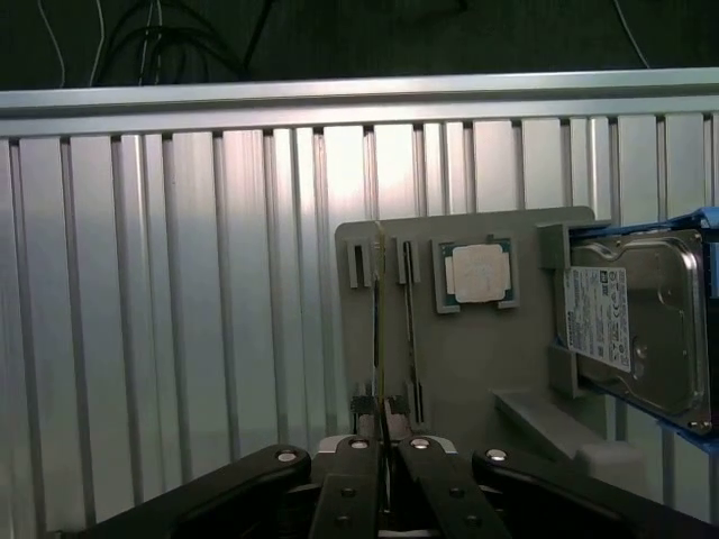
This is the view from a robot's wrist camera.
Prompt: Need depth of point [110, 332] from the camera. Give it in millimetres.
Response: 350 mm.

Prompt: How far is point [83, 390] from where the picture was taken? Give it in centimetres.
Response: 35 cm.

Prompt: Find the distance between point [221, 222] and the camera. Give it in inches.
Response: 14 in.

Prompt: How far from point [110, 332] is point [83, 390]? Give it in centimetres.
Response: 5 cm.

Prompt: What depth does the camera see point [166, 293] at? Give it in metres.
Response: 0.35 m.

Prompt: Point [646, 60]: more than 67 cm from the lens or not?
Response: Yep.

